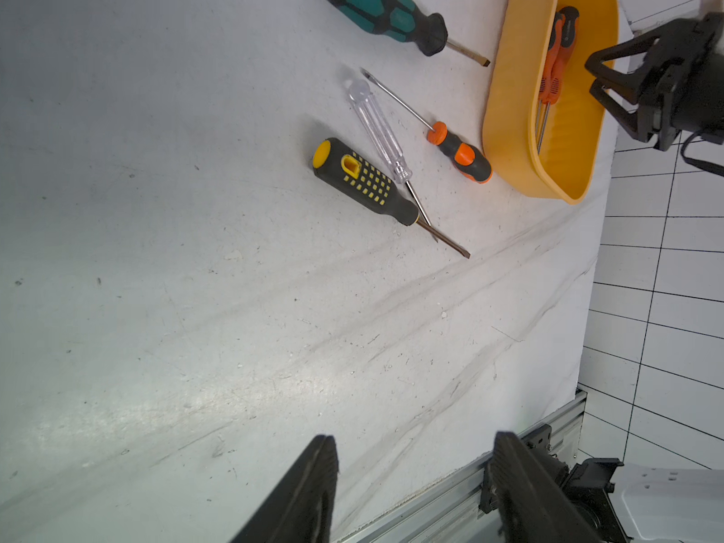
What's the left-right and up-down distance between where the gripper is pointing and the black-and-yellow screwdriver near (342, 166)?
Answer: left 4.1 centimetres, up 5.7 centimetres
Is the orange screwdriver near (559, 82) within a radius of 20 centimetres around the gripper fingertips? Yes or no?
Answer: no
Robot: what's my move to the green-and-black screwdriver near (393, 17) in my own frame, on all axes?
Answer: left 0.9 centimetres, up 13.9 centimetres, forward 19.4 centimetres
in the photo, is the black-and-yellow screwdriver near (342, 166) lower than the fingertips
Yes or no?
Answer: no
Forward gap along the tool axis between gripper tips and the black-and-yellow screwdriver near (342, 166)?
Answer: 14.0 centimetres
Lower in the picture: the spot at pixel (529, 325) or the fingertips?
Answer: the fingertips
